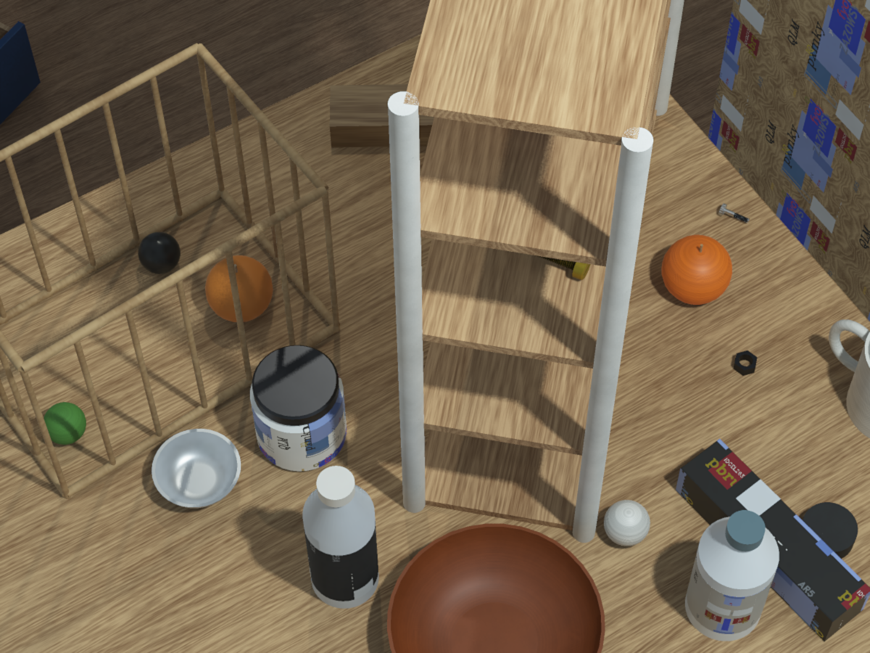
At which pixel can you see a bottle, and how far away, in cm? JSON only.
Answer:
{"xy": [731, 576], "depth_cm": 155.2}

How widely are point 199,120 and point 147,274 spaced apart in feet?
4.10

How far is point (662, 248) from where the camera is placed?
1858 mm

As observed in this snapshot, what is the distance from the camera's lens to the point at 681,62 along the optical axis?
311.8 cm

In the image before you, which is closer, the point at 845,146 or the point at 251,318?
the point at 251,318

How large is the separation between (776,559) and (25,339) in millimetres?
718

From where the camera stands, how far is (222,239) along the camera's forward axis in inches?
73.43

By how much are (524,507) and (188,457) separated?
30.2 cm

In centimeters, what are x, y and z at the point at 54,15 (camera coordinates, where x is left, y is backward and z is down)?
(62.0, -317.6, -50.7)

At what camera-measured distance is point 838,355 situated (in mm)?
1760

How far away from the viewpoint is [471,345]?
1.47 metres

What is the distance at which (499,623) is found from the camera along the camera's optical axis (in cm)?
164.8

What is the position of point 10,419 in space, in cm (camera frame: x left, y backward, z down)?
(38.2, -175.0, 8.4)

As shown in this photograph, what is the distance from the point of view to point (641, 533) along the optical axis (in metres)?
1.67

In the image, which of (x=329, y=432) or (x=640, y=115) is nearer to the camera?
(x=640, y=115)

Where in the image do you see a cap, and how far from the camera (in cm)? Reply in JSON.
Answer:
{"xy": [833, 526], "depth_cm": 167.9}

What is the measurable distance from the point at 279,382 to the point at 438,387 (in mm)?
150

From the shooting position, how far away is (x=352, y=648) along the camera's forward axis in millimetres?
1641
